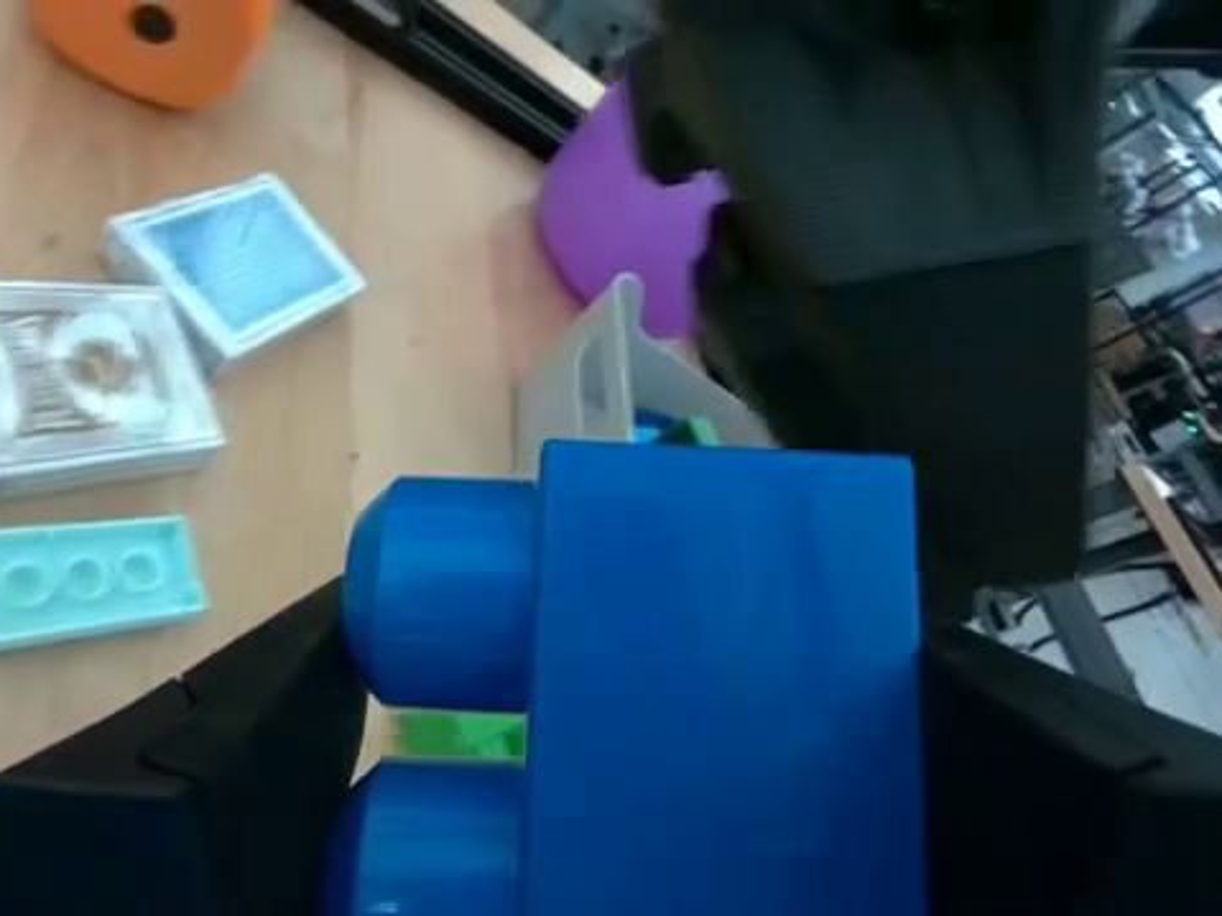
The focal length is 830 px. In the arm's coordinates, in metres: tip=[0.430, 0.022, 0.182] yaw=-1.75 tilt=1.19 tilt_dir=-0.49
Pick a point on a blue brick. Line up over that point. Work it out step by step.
Blue brick: pixel (669, 669)
Spot straight below the gripper: (588, 602)
Error right in the picture ≈ -0.008 m, after correcting for the viewing angle (in raw pixels, the point is right of the landing spot)
Error up in the picture ≈ -0.020 m
Picture right, in the arm's axes = (cos(yaw), sin(yaw)) = (cos(-1.75), sin(-1.75)) = (-0.178, -0.984)
Picture up, in the arm's axes = (-sin(yaw), cos(yaw)) = (0.984, -0.178)
Move = error right · picture right + error up · picture up = -0.008 · (-0.178, -0.984) + (-0.020) · (0.984, -0.178) = (-0.018, 0.011) m
New position = tip + move = (0.430, 0.022) + (-0.018, 0.011) = (0.412, 0.033) m
Length of the move = √((-0.018)² + 0.011²) = 0.021 m
Lined up to begin with (within 0.02 m)? 0.021 ≥ 0.02, so no
